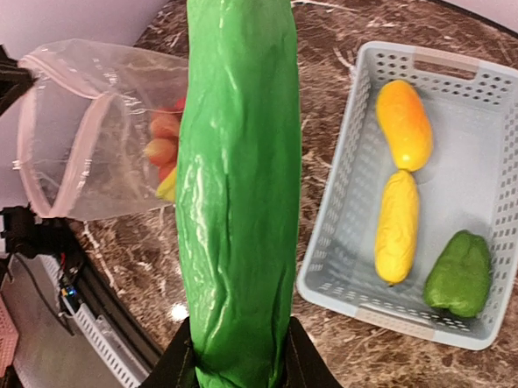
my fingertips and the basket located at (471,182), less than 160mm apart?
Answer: No.
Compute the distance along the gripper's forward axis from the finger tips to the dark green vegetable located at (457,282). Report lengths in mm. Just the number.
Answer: 97
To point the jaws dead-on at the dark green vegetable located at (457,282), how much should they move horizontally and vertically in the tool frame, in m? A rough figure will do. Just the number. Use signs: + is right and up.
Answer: [0.21, -0.10]
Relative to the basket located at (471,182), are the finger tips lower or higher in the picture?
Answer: Lower.
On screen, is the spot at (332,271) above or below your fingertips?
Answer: Above.
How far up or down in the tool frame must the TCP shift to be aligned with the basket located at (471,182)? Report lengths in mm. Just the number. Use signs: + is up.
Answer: -42
